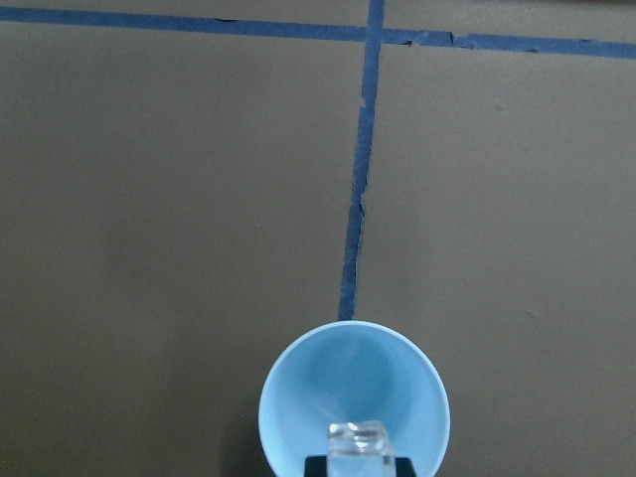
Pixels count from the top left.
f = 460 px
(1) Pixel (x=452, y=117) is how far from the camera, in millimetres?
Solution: 281
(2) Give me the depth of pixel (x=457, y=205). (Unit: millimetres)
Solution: 276
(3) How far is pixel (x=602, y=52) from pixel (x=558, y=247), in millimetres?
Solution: 124
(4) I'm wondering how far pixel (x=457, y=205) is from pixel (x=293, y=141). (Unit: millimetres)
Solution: 107
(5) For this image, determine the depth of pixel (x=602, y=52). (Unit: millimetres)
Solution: 279
